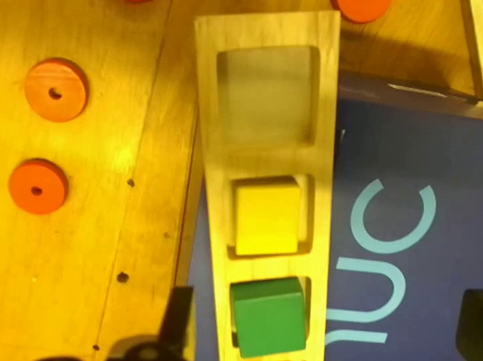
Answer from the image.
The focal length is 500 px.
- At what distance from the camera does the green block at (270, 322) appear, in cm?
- about 23 cm
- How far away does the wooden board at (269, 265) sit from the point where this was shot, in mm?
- about 230 mm
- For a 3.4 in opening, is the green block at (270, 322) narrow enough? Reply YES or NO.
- YES
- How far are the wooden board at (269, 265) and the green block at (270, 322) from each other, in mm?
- about 27 mm
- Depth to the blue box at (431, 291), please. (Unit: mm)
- about 264 mm
